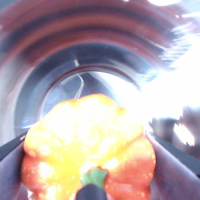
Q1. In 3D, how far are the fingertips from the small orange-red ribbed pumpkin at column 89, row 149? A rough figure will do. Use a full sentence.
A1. The small orange-red ribbed pumpkin at column 89, row 149 lies roughly 0.03 m from the fingertips.

